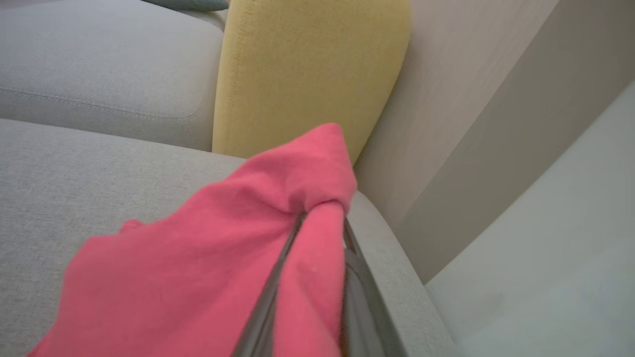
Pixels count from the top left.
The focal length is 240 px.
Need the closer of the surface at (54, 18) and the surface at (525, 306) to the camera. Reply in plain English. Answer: Comparing how far the surface at (54, 18) and the surface at (525, 306) are from the camera, the nearer is the surface at (525, 306).
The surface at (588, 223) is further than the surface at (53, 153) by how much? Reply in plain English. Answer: The camera's distance to the surface at (588, 223) is greater than its distance to the surface at (53, 153) by 145 millimetres.
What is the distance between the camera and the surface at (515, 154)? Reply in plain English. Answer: The surface at (515, 154) lies at roughly 401 millimetres from the camera.
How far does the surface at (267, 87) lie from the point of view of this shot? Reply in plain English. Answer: The camera is separated from the surface at (267, 87) by 397 millimetres.
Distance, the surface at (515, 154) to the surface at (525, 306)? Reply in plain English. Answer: The distance separating the surface at (515, 154) and the surface at (525, 306) is roughly 293 millimetres.
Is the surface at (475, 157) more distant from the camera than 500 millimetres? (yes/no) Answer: No.
